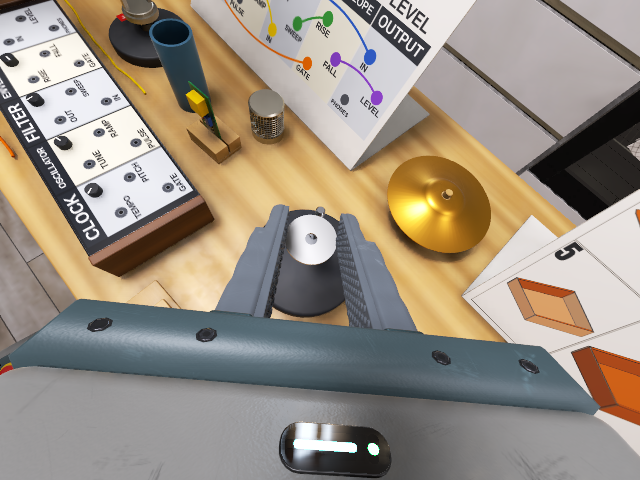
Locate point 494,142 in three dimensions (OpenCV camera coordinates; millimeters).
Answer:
(783, -437, 1305)

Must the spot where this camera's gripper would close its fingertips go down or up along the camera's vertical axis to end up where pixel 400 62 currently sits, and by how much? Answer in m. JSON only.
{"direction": "up", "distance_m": 0.202}

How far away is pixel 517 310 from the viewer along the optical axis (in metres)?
0.35

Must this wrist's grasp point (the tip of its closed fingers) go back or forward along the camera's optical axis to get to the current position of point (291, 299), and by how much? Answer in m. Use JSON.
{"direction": "forward", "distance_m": 0.134}

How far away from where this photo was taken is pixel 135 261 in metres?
0.34

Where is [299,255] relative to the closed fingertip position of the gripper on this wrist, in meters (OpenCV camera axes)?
(-0.010, 0.022, -0.003)

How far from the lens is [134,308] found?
7.4 centimetres

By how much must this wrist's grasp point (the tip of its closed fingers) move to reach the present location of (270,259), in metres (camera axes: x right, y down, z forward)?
(-0.017, 0.019, -0.079)

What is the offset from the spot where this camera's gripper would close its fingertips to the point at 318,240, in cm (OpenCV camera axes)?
(0.4, 1.1, 0.3)

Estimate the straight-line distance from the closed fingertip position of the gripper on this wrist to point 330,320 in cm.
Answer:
19.1

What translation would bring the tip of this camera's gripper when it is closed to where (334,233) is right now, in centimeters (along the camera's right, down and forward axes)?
(1.6, 0.6, 0.6)

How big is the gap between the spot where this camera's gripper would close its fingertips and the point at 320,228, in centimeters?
0.8

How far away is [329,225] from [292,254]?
1.40 inches

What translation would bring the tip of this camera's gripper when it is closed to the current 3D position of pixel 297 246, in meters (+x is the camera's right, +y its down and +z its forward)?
(-0.011, 0.015, -0.001)

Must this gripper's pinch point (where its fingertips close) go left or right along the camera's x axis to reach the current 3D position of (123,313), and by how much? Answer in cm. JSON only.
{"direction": "left", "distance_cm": 4.3}

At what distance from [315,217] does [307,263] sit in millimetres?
36

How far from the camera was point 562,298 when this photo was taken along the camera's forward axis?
32.4 centimetres

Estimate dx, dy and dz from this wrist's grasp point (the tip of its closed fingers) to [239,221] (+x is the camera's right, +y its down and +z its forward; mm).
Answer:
(-104, -14, 184)

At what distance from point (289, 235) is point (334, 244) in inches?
1.31

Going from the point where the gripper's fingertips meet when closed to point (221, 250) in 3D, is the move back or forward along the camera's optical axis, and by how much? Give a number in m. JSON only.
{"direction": "forward", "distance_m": 0.167}
